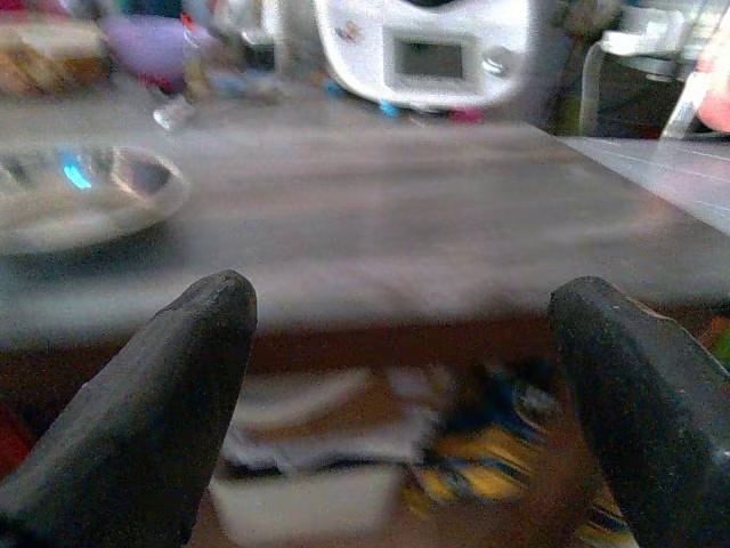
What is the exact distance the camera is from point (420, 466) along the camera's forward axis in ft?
2.824

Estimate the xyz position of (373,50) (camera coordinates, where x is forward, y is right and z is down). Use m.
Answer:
(0.577, 0.016, -0.276)

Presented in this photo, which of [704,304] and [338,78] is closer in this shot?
[704,304]

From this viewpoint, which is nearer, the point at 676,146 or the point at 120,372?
the point at 120,372

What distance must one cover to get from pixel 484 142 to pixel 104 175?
0.382m

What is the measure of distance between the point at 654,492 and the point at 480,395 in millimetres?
857

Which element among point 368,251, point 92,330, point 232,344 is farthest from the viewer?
point 368,251

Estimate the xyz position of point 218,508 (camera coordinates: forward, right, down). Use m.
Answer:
(0.757, -0.236, 0.396)

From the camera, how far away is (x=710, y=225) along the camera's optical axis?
35.8 cm

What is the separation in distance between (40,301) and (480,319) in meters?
0.229

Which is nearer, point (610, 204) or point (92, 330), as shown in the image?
point (92, 330)

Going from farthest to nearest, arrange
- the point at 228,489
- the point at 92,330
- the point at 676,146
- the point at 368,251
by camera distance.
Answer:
the point at 228,489 > the point at 676,146 > the point at 368,251 > the point at 92,330

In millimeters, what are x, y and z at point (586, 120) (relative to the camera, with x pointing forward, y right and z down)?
(795, 396, -261)

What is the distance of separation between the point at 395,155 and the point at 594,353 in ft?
1.276

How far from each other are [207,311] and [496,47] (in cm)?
63.3

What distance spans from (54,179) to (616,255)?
1.204ft

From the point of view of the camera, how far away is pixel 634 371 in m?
0.070

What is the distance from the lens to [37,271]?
0.794ft

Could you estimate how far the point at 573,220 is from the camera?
0.343 metres

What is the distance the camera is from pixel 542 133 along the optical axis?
1.861ft

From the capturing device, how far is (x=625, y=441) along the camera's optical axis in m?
0.072

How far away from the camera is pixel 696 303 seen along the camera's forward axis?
29.1cm

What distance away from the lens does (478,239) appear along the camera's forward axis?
307mm
